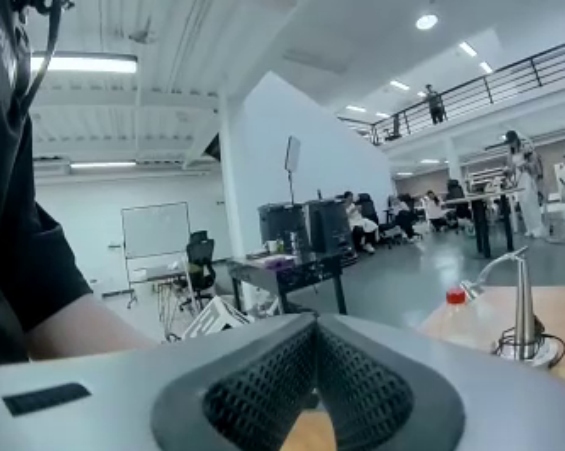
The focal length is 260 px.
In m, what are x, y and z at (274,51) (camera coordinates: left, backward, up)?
(0.127, -2.094, 1.611)

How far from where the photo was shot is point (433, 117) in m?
4.660

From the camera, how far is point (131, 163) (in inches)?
176.82

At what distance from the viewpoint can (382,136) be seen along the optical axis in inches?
201.95

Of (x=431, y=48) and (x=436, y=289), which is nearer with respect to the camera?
(x=436, y=289)

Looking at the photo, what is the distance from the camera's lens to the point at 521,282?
37.6cm

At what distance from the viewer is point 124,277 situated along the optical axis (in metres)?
4.399

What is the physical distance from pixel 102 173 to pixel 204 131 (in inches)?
84.26

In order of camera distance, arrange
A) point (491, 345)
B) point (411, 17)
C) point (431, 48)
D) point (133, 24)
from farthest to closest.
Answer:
point (431, 48), point (411, 17), point (133, 24), point (491, 345)

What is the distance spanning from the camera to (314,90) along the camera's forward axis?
15.051 ft

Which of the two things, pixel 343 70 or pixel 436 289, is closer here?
pixel 436 289

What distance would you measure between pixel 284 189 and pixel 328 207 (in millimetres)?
697

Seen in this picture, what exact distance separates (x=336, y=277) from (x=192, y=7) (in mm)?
2419

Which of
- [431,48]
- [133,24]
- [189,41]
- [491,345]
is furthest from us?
[431,48]

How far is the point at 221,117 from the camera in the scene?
10.327ft

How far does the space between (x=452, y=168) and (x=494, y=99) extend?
6.415 ft

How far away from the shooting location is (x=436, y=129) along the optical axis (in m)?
4.513

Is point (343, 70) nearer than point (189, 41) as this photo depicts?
No

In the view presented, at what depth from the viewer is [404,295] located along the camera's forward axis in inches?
82.32

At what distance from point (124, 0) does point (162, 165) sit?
140.70 inches

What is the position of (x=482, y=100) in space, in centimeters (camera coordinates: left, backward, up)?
(-430.8, -413.5, 268.9)

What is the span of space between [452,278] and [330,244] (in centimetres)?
178.9

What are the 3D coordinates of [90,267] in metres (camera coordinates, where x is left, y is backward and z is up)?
(3.398, -4.149, -0.782)
